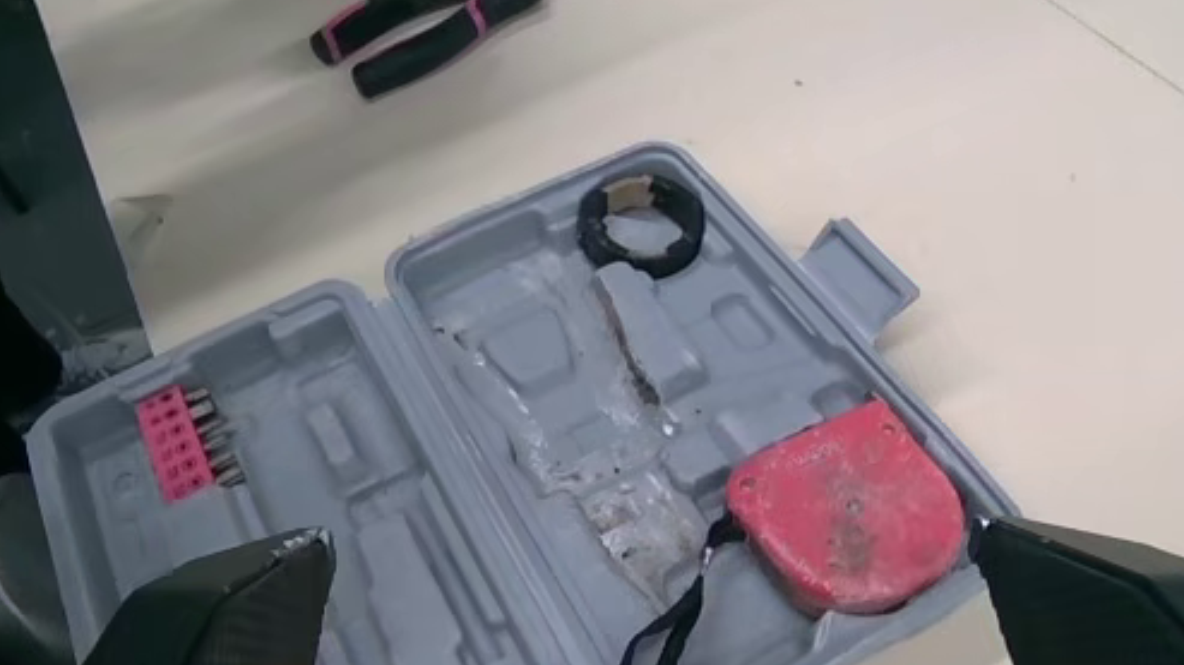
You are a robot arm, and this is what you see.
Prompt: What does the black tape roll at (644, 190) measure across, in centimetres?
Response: It measures about 4.4 centimetres.

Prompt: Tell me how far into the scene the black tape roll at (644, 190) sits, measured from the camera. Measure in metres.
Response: Approximately 0.348 metres.

